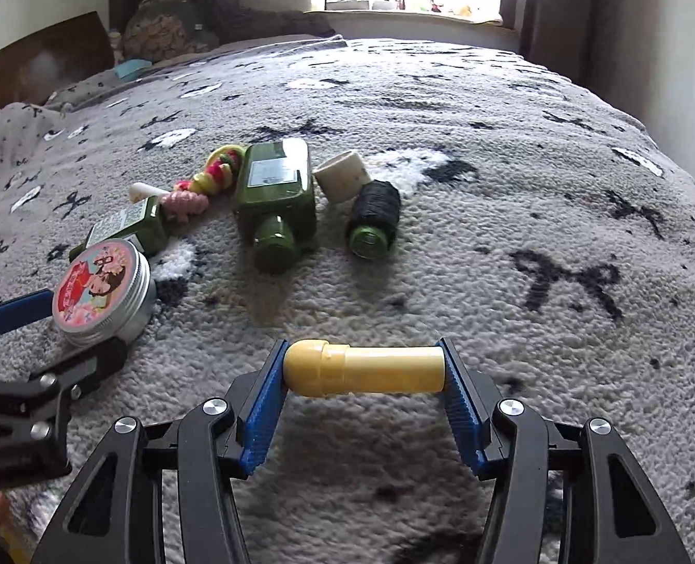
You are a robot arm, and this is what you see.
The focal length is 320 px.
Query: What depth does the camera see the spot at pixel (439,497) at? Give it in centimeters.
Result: 8.9 centimeters
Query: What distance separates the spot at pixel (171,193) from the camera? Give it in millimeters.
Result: 194 millimeters
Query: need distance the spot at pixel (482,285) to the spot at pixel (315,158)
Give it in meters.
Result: 0.175 meters
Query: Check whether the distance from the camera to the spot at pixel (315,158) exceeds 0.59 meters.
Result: No
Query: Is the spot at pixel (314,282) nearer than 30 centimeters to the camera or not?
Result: Yes
